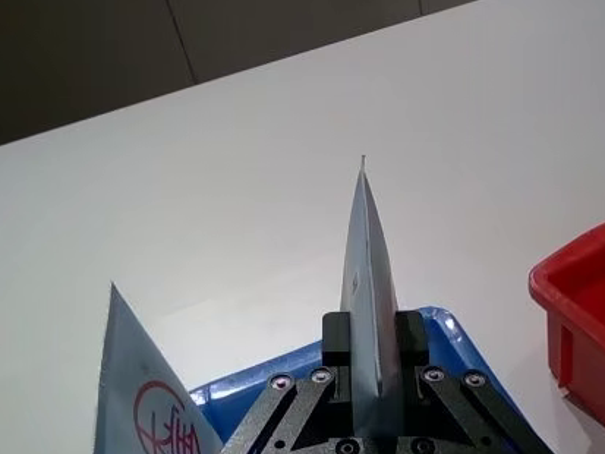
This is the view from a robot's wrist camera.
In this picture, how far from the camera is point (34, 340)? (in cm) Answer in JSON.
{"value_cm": 50.1}

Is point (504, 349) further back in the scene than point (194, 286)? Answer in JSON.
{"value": false}

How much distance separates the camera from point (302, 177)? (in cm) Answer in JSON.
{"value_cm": 57.4}

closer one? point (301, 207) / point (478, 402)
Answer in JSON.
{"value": "point (478, 402)"}

